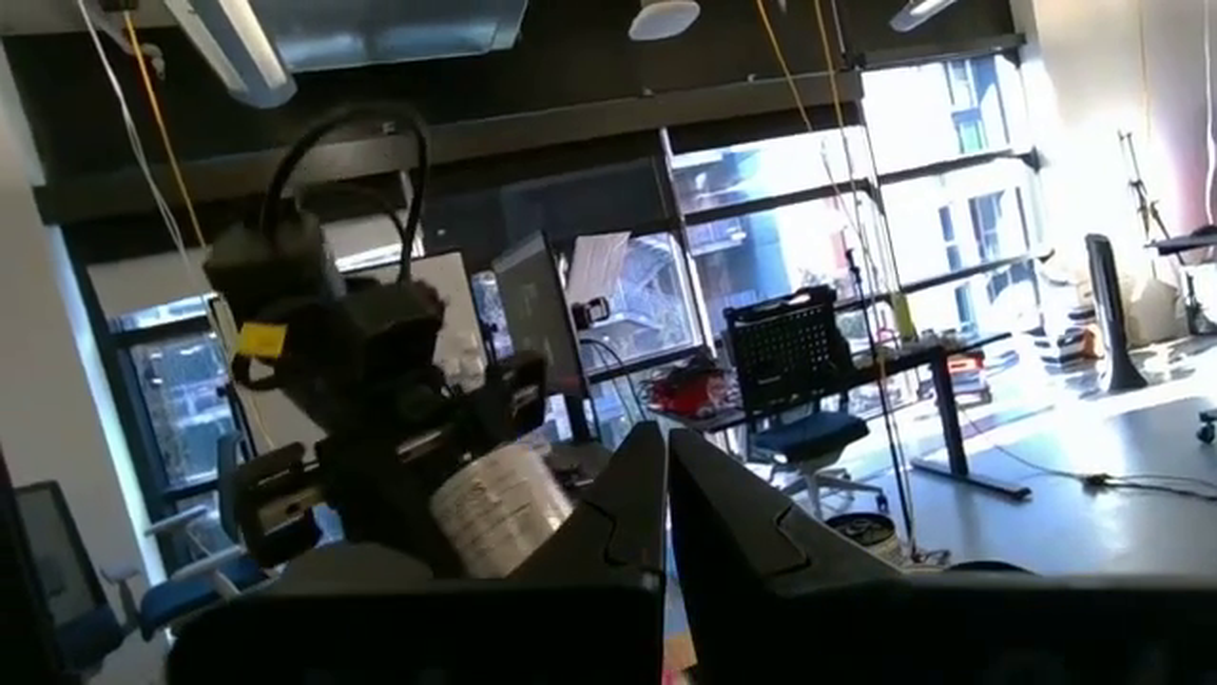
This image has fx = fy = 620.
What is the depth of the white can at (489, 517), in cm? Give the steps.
Real span ≈ 5.5 cm
Opposite edges: (451, 543), (552, 477)
Apparent span = √((552 - 451)² + (543 - 477)²) = 121 px
Distance = focal length · real span / apparent span = 620 · 5.5 / 121 = 28.2 cm
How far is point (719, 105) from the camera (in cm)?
386.0
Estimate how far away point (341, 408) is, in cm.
34.0
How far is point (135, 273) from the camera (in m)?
3.144
